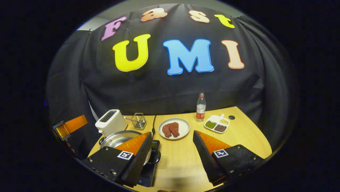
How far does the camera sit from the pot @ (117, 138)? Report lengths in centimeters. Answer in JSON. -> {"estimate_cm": 33.2}
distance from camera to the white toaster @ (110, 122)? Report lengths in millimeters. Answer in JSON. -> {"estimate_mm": 383}
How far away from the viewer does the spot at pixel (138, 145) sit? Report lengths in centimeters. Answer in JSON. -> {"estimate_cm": 9.1}
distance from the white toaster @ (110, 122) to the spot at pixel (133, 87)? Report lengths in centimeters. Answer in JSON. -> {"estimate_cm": 34.1}
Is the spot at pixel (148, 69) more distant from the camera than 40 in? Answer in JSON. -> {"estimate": false}
